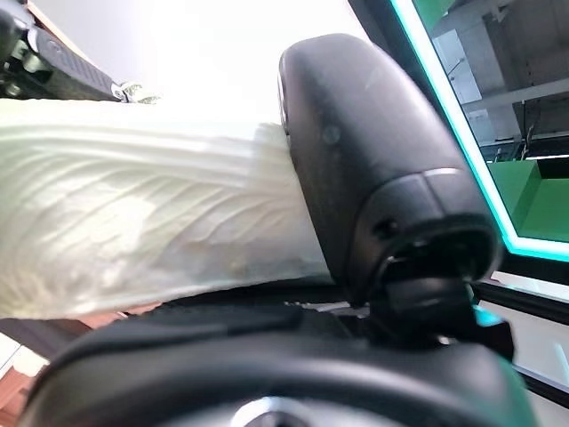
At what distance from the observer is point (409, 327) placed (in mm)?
53

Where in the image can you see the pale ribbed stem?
(142, 231)

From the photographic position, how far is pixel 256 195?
0.085 m

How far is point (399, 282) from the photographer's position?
55 mm

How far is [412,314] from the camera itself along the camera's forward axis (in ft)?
0.172

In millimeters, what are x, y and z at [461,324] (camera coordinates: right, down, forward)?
(36, 23, 54)

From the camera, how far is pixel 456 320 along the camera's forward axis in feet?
0.176

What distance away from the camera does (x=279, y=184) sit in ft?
0.279

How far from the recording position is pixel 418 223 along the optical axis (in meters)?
0.047

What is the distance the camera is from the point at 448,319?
2.10 inches
